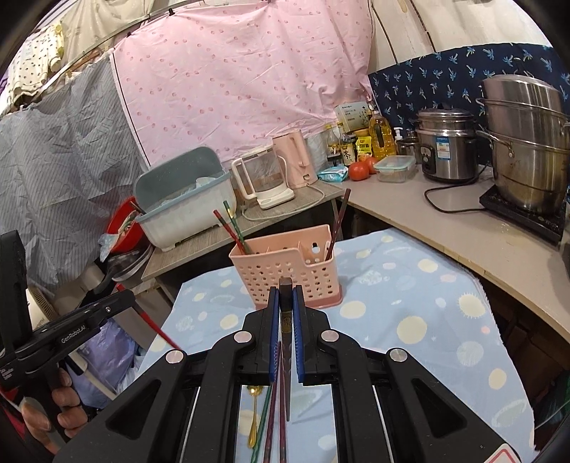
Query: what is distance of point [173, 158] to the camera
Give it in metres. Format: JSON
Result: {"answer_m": 0.765}
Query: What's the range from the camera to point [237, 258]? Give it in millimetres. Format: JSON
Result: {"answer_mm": 396}
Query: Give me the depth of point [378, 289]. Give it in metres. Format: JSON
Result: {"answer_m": 0.407}
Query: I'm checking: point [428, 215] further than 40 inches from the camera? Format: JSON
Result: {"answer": false}
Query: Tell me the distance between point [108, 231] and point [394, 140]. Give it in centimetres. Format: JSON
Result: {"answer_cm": 152.7}
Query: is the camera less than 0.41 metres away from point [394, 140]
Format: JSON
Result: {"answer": false}
